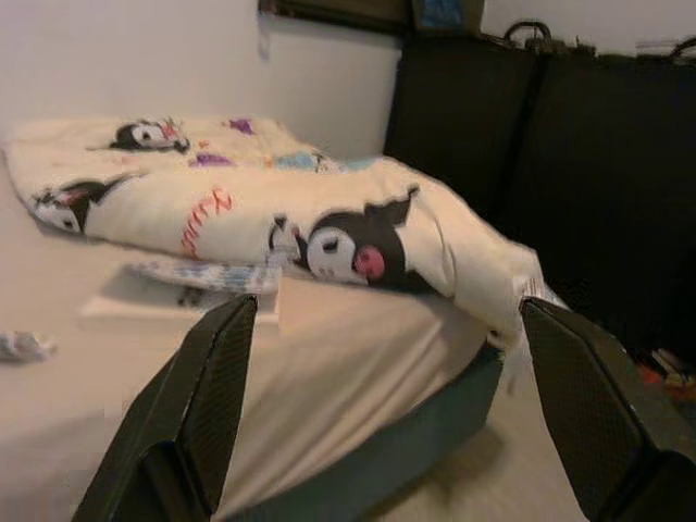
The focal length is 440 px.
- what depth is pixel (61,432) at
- Approximately 33.5 cm.
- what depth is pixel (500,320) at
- Approximately 57.7 cm.
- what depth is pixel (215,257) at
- Approximately 59.9 cm.
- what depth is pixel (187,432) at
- Approximately 6.9 cm.
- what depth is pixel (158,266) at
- Approximately 54.3 cm.
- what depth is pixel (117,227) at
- Approximately 61.5 cm.
